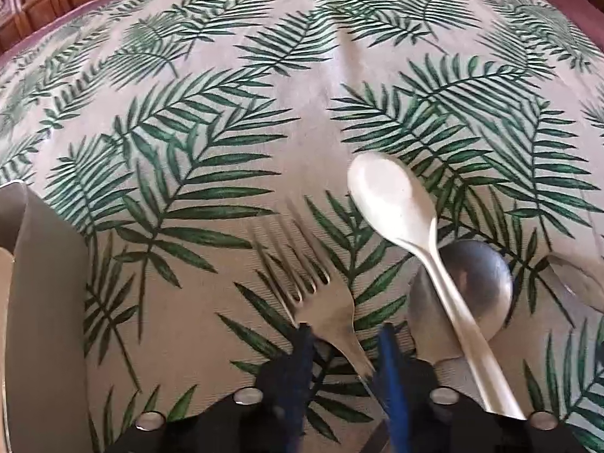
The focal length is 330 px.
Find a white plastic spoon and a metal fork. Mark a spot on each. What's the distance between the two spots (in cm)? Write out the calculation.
White plastic spoon: pixel (390, 197), depth ≈ 14.3 cm
Metal fork: pixel (315, 299), depth ≈ 13.7 cm
Difference in the image plane ≈ 5.4 cm
Depth difference = 14.3 − 13.7 = 0.6 cm
Distance = √(difference in the image plane² + depth difference²) = √(5.4² + 0.6²) = 5.4 cm
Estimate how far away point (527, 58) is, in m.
0.233
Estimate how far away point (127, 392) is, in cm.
11.5
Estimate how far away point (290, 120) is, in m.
0.178
